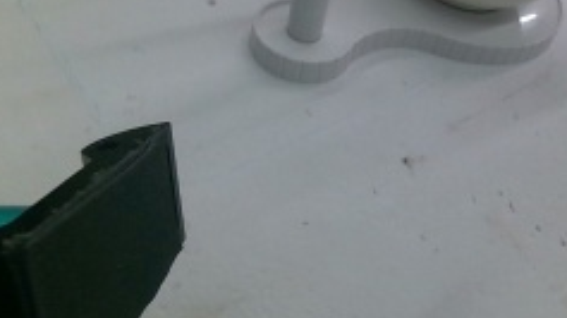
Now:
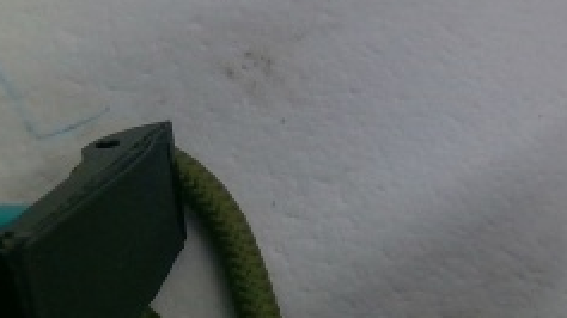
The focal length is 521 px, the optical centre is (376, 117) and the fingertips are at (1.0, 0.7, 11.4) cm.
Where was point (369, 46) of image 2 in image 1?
[263, 308]
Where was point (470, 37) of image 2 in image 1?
[325, 293]
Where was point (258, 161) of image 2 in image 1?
out of view
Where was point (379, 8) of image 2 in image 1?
[268, 283]
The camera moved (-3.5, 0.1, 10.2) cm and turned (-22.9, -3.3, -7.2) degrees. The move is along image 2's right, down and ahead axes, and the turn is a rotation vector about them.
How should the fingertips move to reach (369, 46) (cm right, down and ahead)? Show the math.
Match in image 1: (263, 308)
Lens distortion: small
Without the rotation = (263, 308) rotated by (22.9, 3.3, 7.2) degrees = (291, 79)
Parallax in x = 291 - 369 = -78 px
Pixels from centre = 291 - 376 = -85 px
Depth = (focal length * move right - pixels from centre * move ahead) / parallax = (521 * (-3.5) - (-85) * 10.2) / (-78) = (-1823.5 - (-867)) / (-78) = -956.5 / (-78) = 12.3 cm
Right of the camera = (x - centre x) * depth / focal length = (369 - 376) * 12.3 / 521 = -0.2 cm
Down from the camera = (y - centre y) * depth / focal length = (46 - 117) * 12.3 / 521 = -1.7 cm
Offset = (right, down, depth) - fingertips = (-0.2, -1.7, 12.3) - (1.0, 0.7, 11.4) = (-1.2, -2.4, 0.9) cm
Would closing now pinch that exact spot? no
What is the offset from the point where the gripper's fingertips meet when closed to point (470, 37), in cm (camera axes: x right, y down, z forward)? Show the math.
Match in image 1: (325, 293)
Lens distortion: small
Without the rotation = (325, 293) rotated by (22.9, 3.3, 7.2) degrees = (349, 73)
Parallax in x = 349 - 470 = -121 px
Pixels from centre = 349 - 376 = -27 px
Depth = (focal length * move right - pixels from centre * move ahead) / parallax = (521 * (-3.5) - (-27) * 10.2) / (-121) = (-1823.5 - (-275.4)) / (-121) = -1548.1 / (-121) = 12.8 cm
Right of the camera = (x - centre x) * depth / focal length = (470 - 376) * 12.8 / 521 = 2.3 cm
Down from the camera = (y - centre y) * depth / focal length = (37 - 117) * 12.8 / 521 = -2.0 cm
Offset = (right, down, depth) - fingertips = (2.3, -2.0, 12.8) - (1.0, 0.7, 11.4) = (1.3, -2.7, 1.4) cm
Would closing now pinch that exact spot? no
